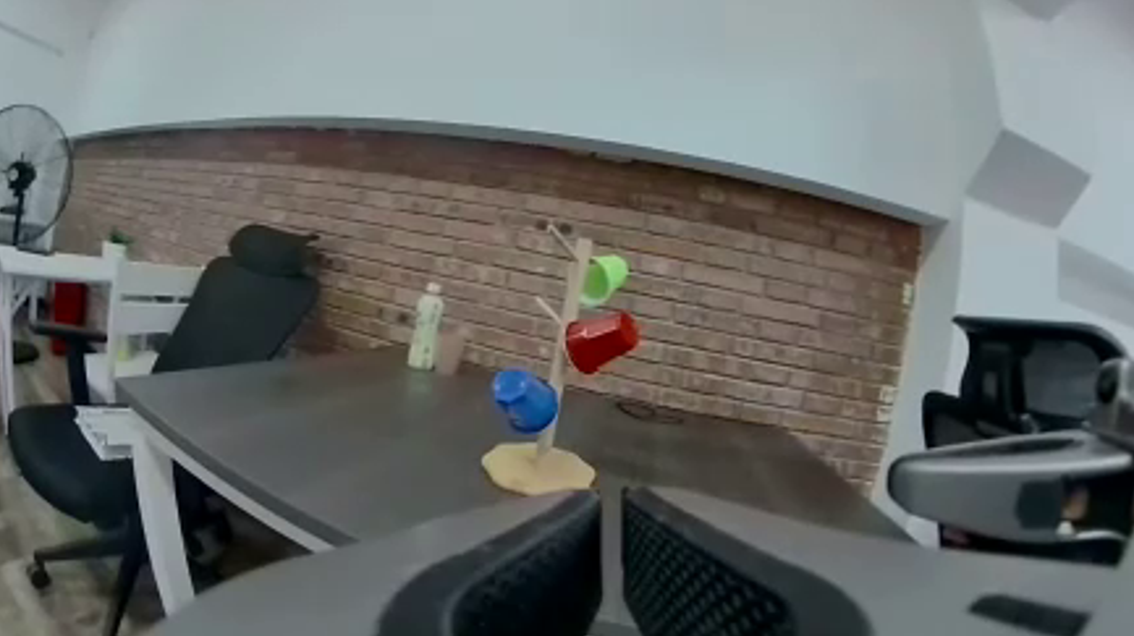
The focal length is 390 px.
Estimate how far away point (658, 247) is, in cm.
110.5
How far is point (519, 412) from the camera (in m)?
0.457
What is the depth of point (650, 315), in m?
1.095
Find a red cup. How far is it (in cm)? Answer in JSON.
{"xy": [595, 341], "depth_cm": 48.7}
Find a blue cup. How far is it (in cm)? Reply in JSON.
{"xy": [527, 396], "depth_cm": 45.7}
